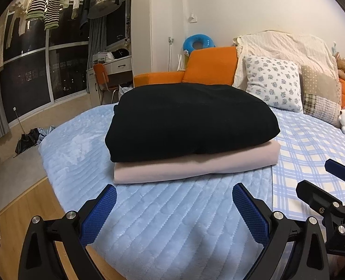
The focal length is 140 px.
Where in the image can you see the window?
(38, 77)

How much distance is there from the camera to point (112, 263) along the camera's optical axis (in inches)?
4.14

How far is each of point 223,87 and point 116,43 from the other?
2.455 metres

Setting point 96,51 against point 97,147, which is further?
point 96,51

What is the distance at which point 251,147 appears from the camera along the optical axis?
222 mm

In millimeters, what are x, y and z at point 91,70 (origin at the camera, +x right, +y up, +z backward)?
(-1296, 1118, -1892)

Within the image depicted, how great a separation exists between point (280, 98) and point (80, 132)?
1.016 meters

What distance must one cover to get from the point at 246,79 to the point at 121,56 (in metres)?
1.548

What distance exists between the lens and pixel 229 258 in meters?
0.108

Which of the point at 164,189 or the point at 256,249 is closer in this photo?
the point at 256,249

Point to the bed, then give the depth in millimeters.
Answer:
(172, 229), 150 millimeters

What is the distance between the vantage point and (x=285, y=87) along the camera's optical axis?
0.657m

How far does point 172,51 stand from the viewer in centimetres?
140.2

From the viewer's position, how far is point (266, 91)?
2.355 ft

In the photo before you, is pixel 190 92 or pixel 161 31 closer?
pixel 190 92

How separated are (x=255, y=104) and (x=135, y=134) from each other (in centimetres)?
20.4

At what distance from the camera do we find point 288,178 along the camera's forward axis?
8.00 inches

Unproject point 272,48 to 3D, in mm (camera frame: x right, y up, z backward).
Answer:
(844, 779, -823)

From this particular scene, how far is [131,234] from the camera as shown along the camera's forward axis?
0.468 feet
